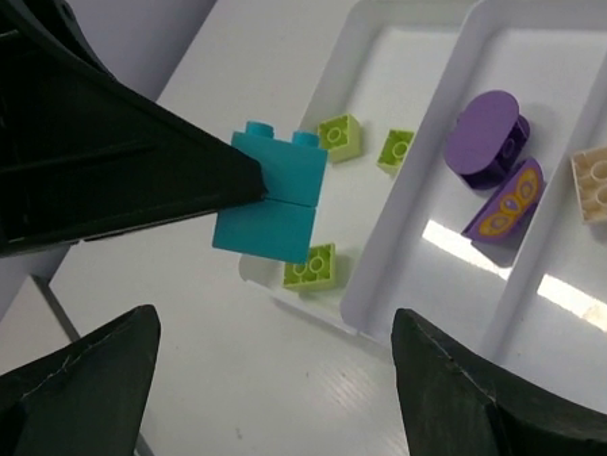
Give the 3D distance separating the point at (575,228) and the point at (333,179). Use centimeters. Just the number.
20.2
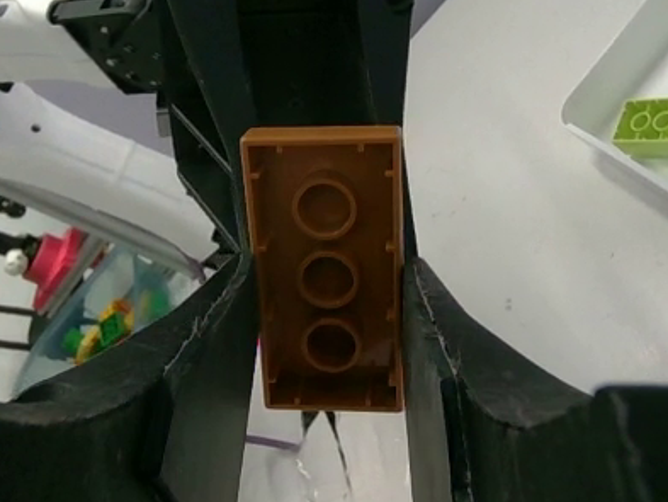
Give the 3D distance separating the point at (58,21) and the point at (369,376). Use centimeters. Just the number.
25.4
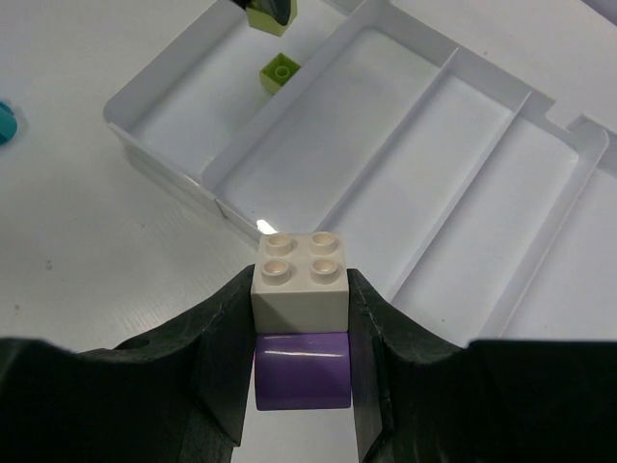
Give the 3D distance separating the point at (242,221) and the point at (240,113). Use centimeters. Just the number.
12.1
